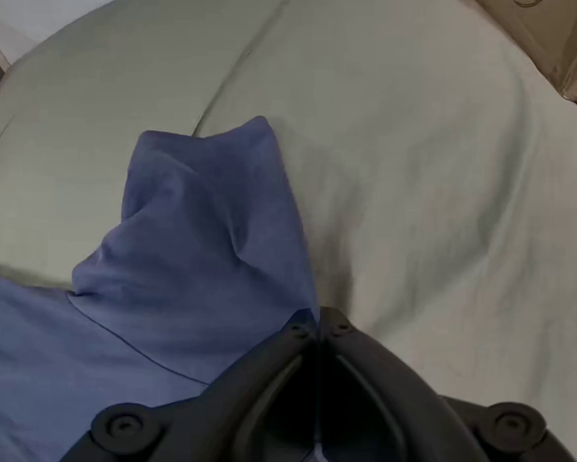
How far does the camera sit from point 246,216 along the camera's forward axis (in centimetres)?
17.2

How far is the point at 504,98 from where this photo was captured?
7.57 inches

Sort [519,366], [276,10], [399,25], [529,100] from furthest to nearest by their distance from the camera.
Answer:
[276,10], [399,25], [529,100], [519,366]

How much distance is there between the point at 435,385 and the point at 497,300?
6.3cm

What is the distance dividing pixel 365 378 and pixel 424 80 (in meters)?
0.249

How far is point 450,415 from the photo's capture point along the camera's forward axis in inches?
1.88

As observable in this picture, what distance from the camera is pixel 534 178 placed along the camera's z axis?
15.8 centimetres

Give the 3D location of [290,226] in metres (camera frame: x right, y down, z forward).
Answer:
(0.001, -0.003, 0.167)

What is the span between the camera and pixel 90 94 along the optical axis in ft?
0.924

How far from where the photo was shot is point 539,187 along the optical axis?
155 millimetres

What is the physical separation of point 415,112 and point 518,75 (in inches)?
6.70

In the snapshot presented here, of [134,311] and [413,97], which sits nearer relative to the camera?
[134,311]

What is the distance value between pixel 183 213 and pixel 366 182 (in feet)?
0.396

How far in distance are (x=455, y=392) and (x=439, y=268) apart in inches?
2.91

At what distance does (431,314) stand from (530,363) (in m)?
0.078

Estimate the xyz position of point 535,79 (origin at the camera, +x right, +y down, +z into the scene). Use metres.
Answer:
(0.284, -0.167, 0.201)

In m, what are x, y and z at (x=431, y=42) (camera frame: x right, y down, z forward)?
(0.157, -0.207, 0.234)

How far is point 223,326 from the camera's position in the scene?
0.501ft

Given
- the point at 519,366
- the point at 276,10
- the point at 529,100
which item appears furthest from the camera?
the point at 276,10

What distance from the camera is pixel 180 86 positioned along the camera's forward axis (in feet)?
0.812

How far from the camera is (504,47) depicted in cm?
22.8

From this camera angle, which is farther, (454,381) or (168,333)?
(168,333)

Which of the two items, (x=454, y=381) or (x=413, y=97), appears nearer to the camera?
(x=454, y=381)
